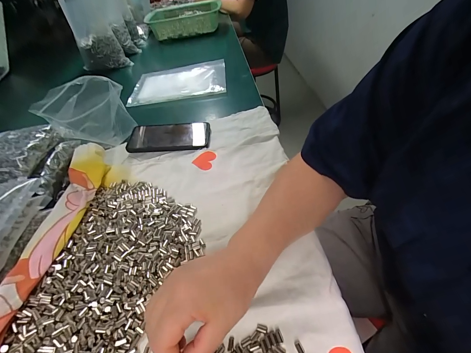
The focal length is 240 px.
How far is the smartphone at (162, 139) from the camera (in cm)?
50.1
